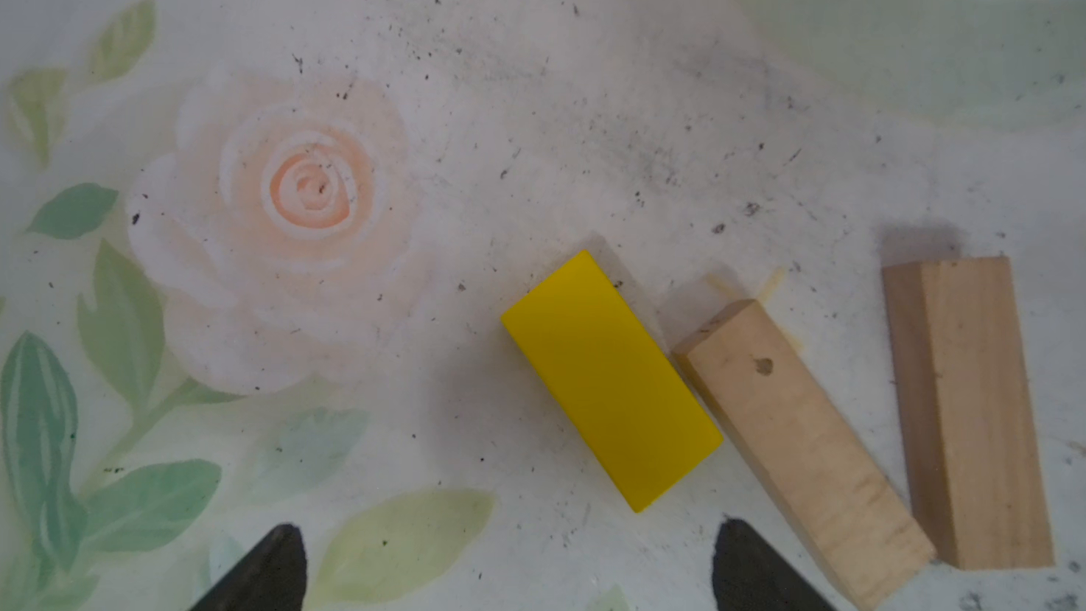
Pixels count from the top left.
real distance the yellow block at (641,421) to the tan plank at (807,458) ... 4.4 cm
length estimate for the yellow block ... 6.0 cm
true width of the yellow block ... 3.0 cm
